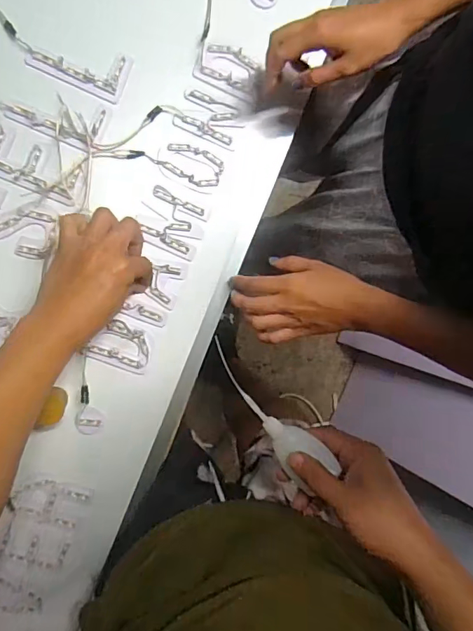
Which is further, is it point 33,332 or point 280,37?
point 280,37

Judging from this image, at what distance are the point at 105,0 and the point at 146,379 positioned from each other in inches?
17.47

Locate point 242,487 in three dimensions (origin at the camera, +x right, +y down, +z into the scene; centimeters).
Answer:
(0.6, 20.2, 55.9)

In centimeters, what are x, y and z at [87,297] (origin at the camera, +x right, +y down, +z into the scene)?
(-13.8, -1.7, 42.5)

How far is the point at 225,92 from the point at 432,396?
0.96m

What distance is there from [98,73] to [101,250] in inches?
8.79

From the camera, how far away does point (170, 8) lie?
53.6cm

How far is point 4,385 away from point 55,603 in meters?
0.34

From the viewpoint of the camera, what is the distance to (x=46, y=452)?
537 mm

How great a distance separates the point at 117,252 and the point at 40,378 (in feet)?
0.47

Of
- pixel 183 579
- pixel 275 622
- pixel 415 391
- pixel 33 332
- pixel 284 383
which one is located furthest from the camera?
pixel 284 383

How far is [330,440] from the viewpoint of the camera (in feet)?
1.48

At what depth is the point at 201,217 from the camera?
558mm

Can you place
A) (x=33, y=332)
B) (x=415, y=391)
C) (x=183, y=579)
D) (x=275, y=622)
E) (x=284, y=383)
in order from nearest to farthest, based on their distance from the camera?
(x=275, y=622) → (x=33, y=332) → (x=183, y=579) → (x=415, y=391) → (x=284, y=383)

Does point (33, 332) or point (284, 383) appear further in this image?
point (284, 383)

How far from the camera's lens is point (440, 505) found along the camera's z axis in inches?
46.37

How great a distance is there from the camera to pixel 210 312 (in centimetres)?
57.7

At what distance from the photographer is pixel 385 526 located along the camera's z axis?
395mm

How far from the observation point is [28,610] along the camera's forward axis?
546 mm

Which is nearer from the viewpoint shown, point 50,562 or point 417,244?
point 417,244

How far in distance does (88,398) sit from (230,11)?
48.8 cm

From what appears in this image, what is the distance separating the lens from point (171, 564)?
0.46 meters

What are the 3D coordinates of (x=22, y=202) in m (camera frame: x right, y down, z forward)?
(-0.243, -0.129, 0.512)
